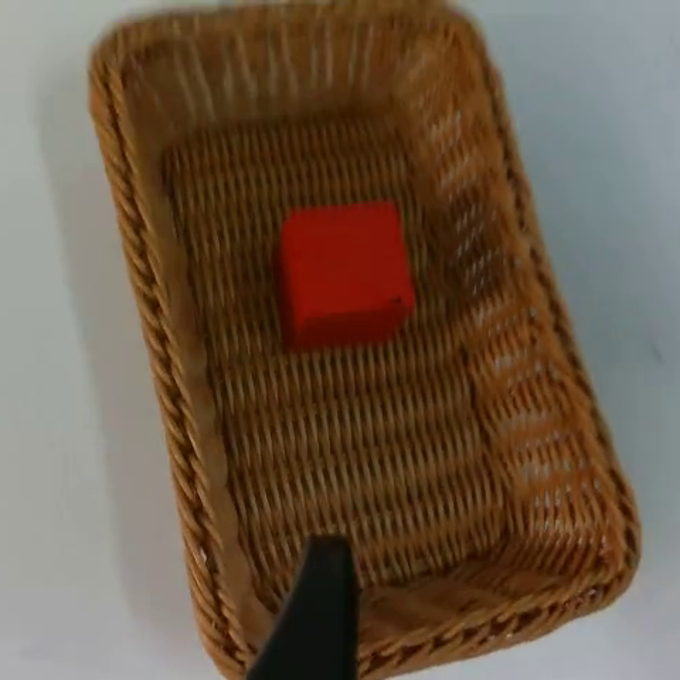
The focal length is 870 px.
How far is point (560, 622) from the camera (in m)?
0.349
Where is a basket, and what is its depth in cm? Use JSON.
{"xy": [139, 284], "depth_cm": 35.8}
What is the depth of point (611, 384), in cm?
45.3
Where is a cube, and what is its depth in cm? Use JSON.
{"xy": [344, 274], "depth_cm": 37.1}
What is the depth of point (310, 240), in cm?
37.4
